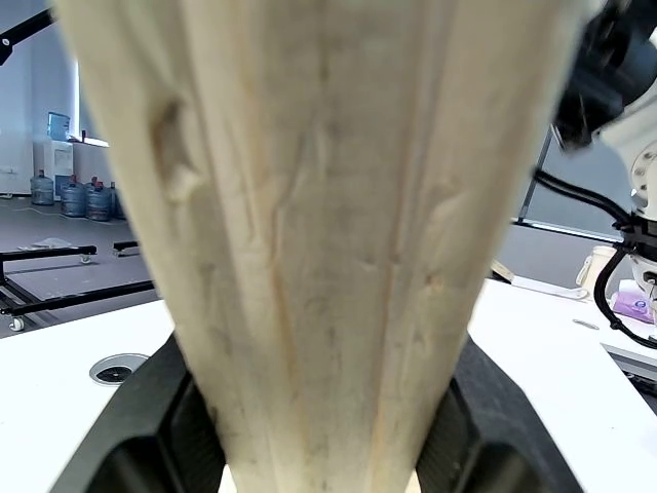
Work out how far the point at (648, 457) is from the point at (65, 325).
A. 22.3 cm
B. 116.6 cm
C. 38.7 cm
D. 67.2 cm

D. 67.2 cm

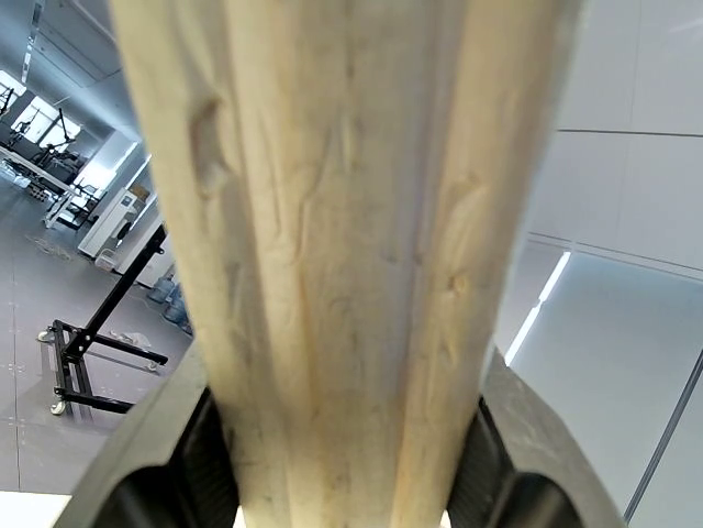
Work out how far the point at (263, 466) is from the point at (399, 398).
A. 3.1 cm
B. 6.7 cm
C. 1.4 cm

A. 3.1 cm

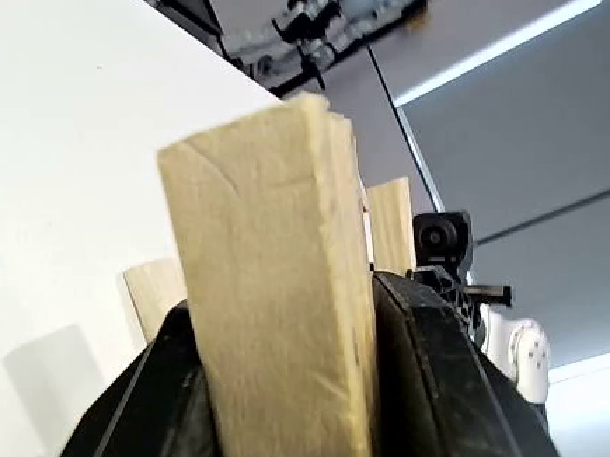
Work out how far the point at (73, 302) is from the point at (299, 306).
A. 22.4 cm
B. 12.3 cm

A. 22.4 cm

